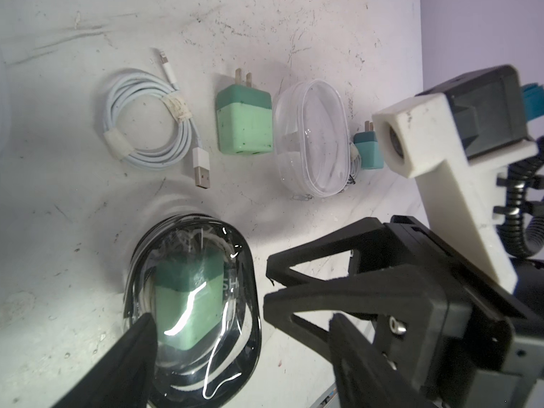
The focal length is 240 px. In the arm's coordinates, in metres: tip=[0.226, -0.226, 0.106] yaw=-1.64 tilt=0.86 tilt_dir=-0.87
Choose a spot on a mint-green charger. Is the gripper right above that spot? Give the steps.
Mint-green charger: pixel (187, 305)
Where the gripper would land: (191, 296)
Offset right in the image ≈ -0.003 m
Offset up in the image ≈ -0.004 m
Image right, in the arm's axes = (cos(yaw), sin(yaw)) = (cos(-1.64), sin(-1.64)) = (-0.069, -0.998)
Image up, in the arm's axes = (-sin(yaw), cos(yaw)) = (0.998, -0.069)
Move = offset right · image right + offset up · image up = -0.003 · (-0.069, -0.998) + (-0.004) · (0.998, -0.069) = (-0.004, 0.003) m
New position = tip + move = (0.226, -0.226) + (-0.004, 0.003) = (0.222, -0.223) m
Length of the move = √((-0.004)² + 0.003²) = 0.005 m
Lined up (within 0.02 m)? 0.005 < 0.02, so yes
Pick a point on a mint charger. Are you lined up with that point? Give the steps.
Mint charger: pixel (243, 124)
Where the gripper would land: (191, 296)
Offset right in the image ≈ 0.046 m
Offset up in the image ≈ 0.103 m
Image right, in the arm's axes = (cos(yaw), sin(yaw)) = (cos(-1.64), sin(-1.64)) = (-0.069, -0.998)
Image up, in the arm's axes = (-sin(yaw), cos(yaw)) = (0.998, -0.069)
Move = offset right · image right + offset up · image up = 0.046 · (-0.069, -0.998) + 0.103 · (0.998, -0.069) = (0.100, -0.053) m
New position = tip + move = (0.226, -0.226) + (0.100, -0.053) = (0.326, -0.279) m
Length of the move = √(0.100² + (-0.053)²) = 0.113 m
Lined up (within 0.02 m)? 0.113 ≥ 0.02, so no
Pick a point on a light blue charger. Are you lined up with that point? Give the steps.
Light blue charger: pixel (367, 153)
Where the gripper would land: (191, 296)
Offset right in the image ≈ 0.264 m
Offset up in the image ≈ 0.117 m
Image right, in the arm's axes = (cos(yaw), sin(yaw)) = (cos(-1.64), sin(-1.64)) = (-0.069, -0.998)
Image up, in the arm's axes = (-sin(yaw), cos(yaw)) = (0.998, -0.069)
Move = offset right · image right + offset up · image up = 0.264 · (-0.069, -0.998) + 0.117 · (0.998, -0.069) = (0.099, -0.272) m
New position = tip + move = (0.226, -0.226) + (0.099, -0.272) = (0.325, -0.498) m
Length of the move = √(0.099² + (-0.272)²) = 0.289 m
Lined up (within 0.02 m)? 0.289 ≥ 0.02, so no
